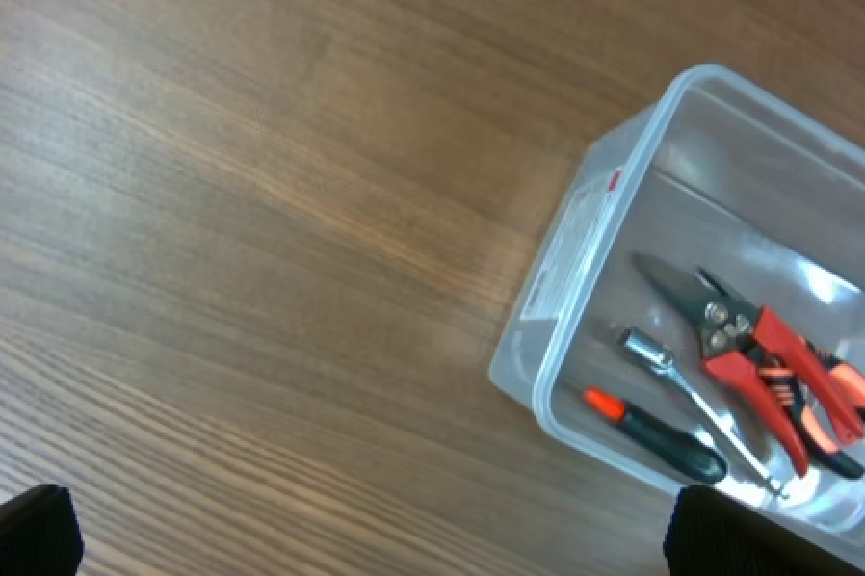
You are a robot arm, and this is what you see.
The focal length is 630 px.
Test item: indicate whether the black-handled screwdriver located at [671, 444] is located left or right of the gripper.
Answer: Right.
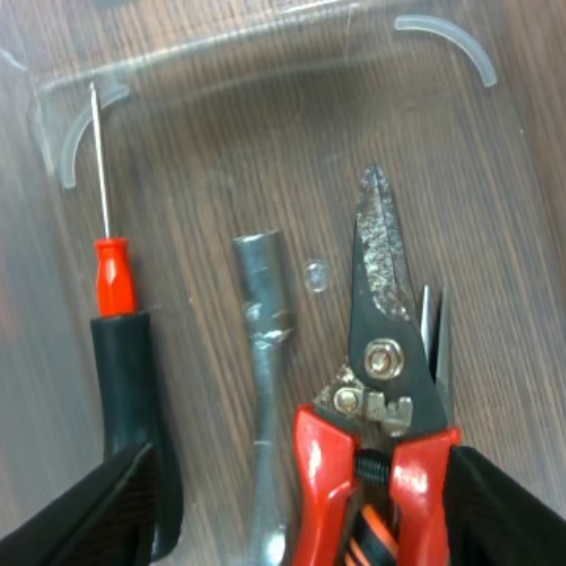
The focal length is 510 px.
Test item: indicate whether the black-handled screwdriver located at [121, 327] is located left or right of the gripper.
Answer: Left.
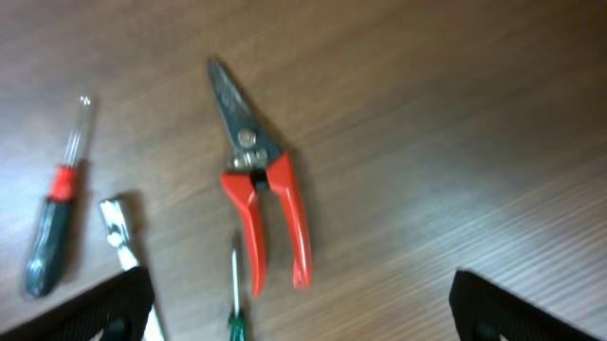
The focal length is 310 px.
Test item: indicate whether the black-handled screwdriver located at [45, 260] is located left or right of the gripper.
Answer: Left.
